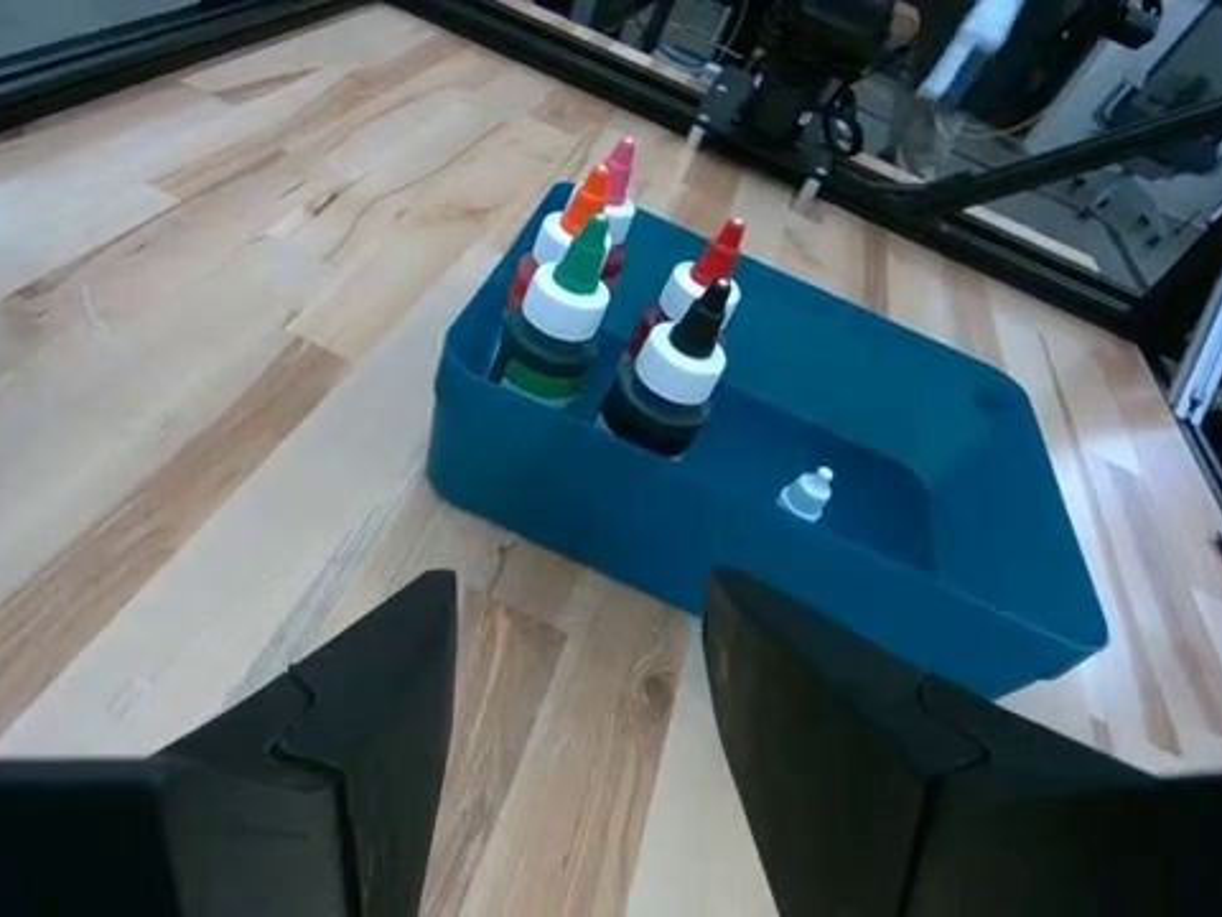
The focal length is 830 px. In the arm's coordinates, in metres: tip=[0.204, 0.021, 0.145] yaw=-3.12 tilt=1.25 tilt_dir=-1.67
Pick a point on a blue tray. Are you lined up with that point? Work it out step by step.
Blue tray: at (882, 383)
Where the gripper would land if it went straight down: below the image
Gap right in the image ≈ 0.223 m
Gap up in the image ≈ 0.284 m
Image right, in the arm's axes = (cos(yaw), sin(yaw)) = (cos(-3.12), sin(-3.12)) = (-1.000, -0.022)
Image up, in the arm's axes = (-sin(yaw), cos(yaw)) = (0.022, -1.000)
Move = gap right × image right + gap up × image up = 0.223 × (-1.000, -0.022) + 0.284 × (0.022, -1.000) = (-0.217, -0.289) m
Target = tip + move = (0.204, 0.021) + (-0.217, -0.289) = (-0.013, -0.268) m
Distance to move = √((-0.217)² + (-0.289)²) = 0.361 m
Lined up (within 0.02 m)? 0.361 ≥ 0.02, so no
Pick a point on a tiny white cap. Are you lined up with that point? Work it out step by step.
Tiny white cap: at (815, 495)
Where the gripper would land if it went straight down: below the image
Gap right in the image ≈ 0.151 m
Gap up in the image ≈ 0.175 m
Image right, in the arm's axes = (cos(yaw), sin(yaw)) = (cos(-3.12), sin(-3.12)) = (-1.000, -0.022)
Image up, in the arm's axes = (-sin(yaw), cos(yaw)) = (0.022, -1.000)
Move = gap right × image right + gap up × image up = 0.151 × (-1.000, -0.022) + 0.175 × (0.022, -1.000) = (-0.147, -0.178) m
Target = tip + move = (0.204, 0.021) + (-0.147, -0.178) = (0.057, -0.157) m
Distance to move = √((-0.147)² + (-0.178)²) = 0.231 m
Lined up (within 0.02 m)? 0.231 ≥ 0.02, so no
